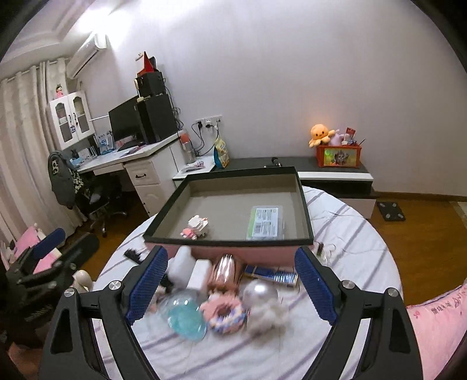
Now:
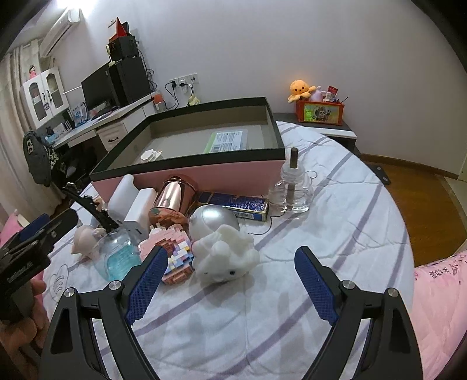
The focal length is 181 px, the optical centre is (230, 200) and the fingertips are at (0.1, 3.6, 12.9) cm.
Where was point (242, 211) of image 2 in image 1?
[278, 282]
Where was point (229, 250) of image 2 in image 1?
[275, 316]
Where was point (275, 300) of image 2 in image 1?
[299, 342]
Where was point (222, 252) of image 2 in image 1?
[270, 318]
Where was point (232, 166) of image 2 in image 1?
[273, 249]
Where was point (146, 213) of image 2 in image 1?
[206, 282]
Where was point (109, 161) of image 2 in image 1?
[158, 222]
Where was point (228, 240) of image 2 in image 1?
[274, 310]
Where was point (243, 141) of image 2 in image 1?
[280, 221]
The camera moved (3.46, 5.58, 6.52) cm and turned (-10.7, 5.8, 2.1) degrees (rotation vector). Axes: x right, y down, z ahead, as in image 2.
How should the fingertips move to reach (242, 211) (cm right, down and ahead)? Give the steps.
In image 1: (278, 282)
Lens distortion: too large to triangulate
Depth by eye: about 18.4 cm
Right of the camera = (x - centre x) * depth / focal length = (242 - 230) * 18.4 / 181 = 1.2 cm
Down from the camera = (y - centre y) * depth / focal length = (211 - 200) * 18.4 / 181 = 1.1 cm
From the fingertips = (right, down, depth) - fingertips = (1.2, 1.1, 18.4) - (0.1, 3.6, 12.9) = (1.1, -2.5, 5.5) cm
Would the fingertips close on that exact spot? no
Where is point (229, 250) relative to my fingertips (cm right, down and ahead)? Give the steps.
In image 1: (275, 316)
Lens distortion: too large to triangulate
Depth by eye: about 12.2 cm
Right of the camera = (x - centre x) * depth / focal length = (229 - 230) * 12.2 / 181 = -0.1 cm
Down from the camera = (y - centre y) * depth / focal length = (250 - 200) * 12.2 / 181 = 3.4 cm
From the fingertips = (right, down, depth) - fingertips = (-0.1, 3.4, 12.2) - (0.1, 3.6, 12.9) = (-0.2, -0.2, -0.7) cm
Would the fingertips close on that exact spot? yes
